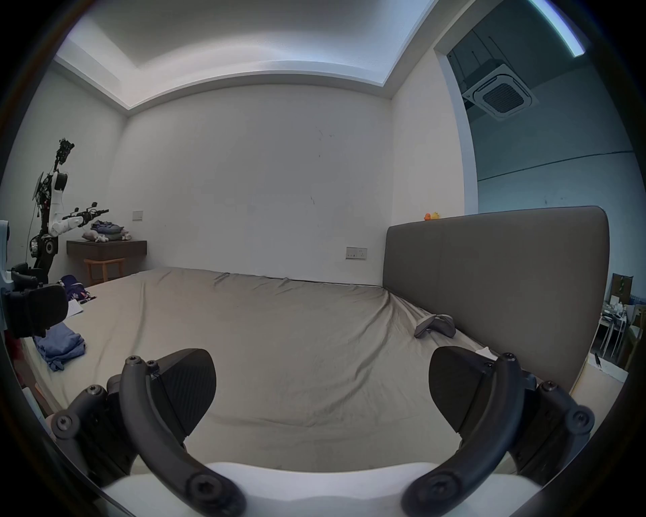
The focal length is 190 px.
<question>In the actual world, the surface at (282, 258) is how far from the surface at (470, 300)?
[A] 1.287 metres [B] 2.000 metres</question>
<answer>A</answer>
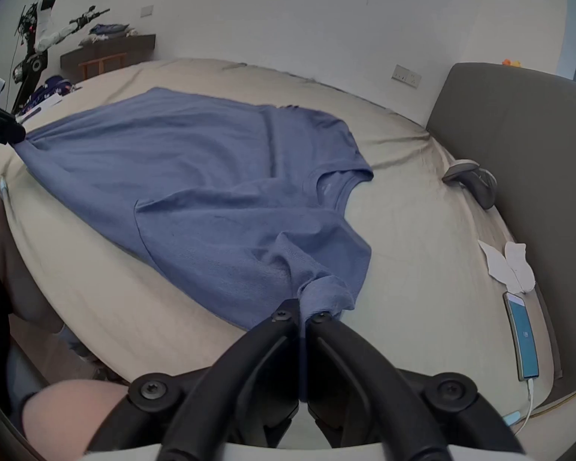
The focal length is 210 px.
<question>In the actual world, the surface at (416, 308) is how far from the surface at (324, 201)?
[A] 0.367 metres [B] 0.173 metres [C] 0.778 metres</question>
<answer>B</answer>
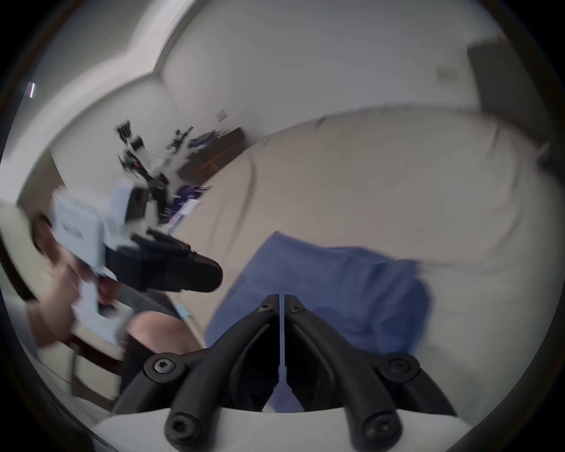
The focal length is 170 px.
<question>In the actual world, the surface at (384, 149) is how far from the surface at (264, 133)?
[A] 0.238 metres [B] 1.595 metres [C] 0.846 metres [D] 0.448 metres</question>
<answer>B</answer>
